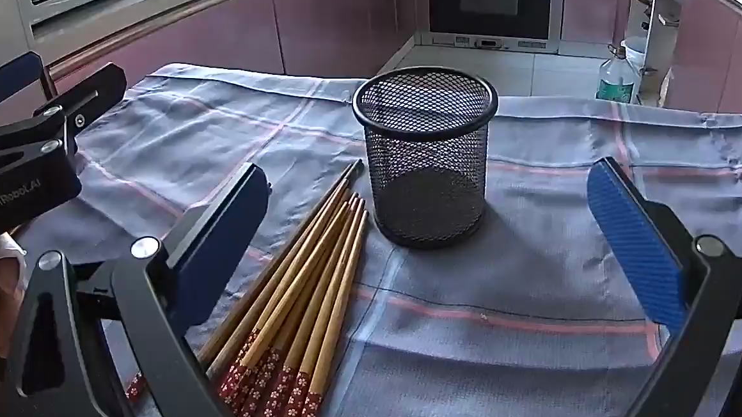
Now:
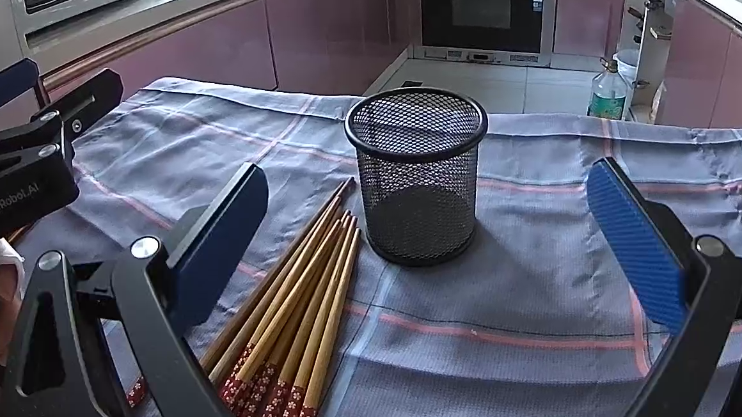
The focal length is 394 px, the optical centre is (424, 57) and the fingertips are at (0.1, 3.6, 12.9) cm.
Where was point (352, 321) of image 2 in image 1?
[359, 305]
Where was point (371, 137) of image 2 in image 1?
[379, 117]
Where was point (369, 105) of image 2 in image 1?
[377, 84]
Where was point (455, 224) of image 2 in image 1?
[464, 206]
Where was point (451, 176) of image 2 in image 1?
[459, 158]
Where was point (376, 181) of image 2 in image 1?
[384, 163]
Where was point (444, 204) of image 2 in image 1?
[452, 186]
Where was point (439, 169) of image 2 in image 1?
[447, 151]
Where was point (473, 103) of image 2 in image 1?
[483, 83]
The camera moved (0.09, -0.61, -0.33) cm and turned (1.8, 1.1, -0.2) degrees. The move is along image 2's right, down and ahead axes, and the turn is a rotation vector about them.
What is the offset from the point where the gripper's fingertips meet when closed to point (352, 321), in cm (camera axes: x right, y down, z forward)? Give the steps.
Same point in image 1: (359, 305)
Lens distortion: too large to triangulate
Depth ≈ 19.8 cm
Right of the camera ≈ -4.4 cm
Down from the camera ≈ 16.1 cm
From the fingertips = (right, down, depth) − fingertips = (-4.4, 16.1, 19.8) − (0.1, 3.6, 12.9) = (-4.5, 12.5, 6.9) cm
Would the fingertips close on that exact spot? no
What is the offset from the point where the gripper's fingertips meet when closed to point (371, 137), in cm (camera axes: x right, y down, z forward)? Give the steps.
Same point in image 1: (379, 117)
Lens distortion: small
Without the rotation = (379, 117) rotated by (-1.8, -1.1, 0.2) degrees = (371, 130)
Parallax in y = 130 − 137 = -7 px, too small to triangulate
Depth ≈ 24.6 cm
Right of the camera = (x − centre x) × depth / focal length = (371 − 424) × 24.6 / 394 = -3.3 cm
Down from the camera = (y − centre y) × depth / focal length = (137 − 57) × 24.6 / 394 = 5.0 cm
From the fingertips = (right, down, depth) − fingertips = (-3.3, 5.0, 24.6) − (0.1, 3.6, 12.9) = (-3.4, 1.4, 11.7) cm
Would the fingertips close on that exact spot? no
